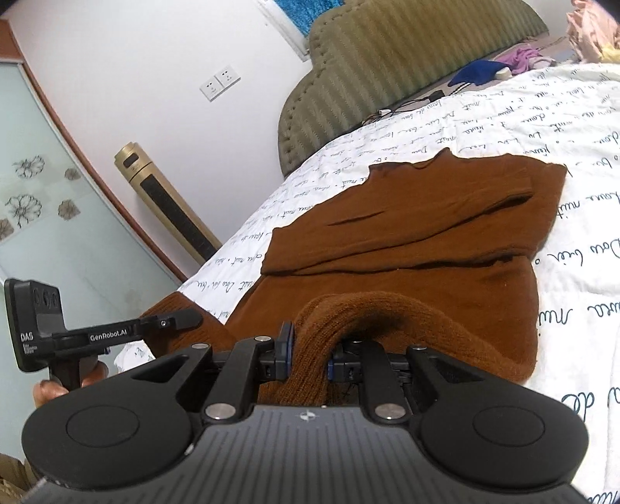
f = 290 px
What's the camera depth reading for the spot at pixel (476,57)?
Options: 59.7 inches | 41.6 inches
41.6 inches
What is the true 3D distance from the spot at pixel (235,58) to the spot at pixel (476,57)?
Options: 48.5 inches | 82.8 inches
48.5 inches
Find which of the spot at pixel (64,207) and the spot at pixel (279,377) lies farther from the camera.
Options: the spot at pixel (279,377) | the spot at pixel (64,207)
the spot at pixel (64,207)
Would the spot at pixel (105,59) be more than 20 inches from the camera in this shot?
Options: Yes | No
Yes
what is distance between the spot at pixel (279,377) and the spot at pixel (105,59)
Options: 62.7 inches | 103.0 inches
62.7 inches
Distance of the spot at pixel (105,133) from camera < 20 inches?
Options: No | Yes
No
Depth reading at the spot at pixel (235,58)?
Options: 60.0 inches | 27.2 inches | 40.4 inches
40.4 inches
